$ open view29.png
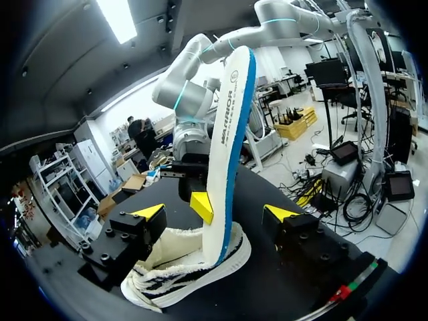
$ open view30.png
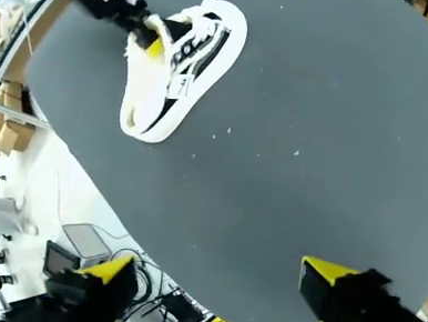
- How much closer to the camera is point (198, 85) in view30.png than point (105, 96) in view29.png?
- 2.86 m
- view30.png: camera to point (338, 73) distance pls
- 0.30 m
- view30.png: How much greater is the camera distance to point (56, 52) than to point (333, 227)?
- 0.24 m
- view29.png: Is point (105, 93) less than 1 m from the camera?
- No
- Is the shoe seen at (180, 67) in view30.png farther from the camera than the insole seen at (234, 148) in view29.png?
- Yes
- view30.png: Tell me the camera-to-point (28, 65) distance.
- 0.56 m
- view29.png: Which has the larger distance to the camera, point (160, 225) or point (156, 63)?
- Point (156, 63)
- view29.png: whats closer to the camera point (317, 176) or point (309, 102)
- Point (317, 176)
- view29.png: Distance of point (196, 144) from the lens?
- 0.29 m
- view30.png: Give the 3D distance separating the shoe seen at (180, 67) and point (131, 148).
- 0.16 m
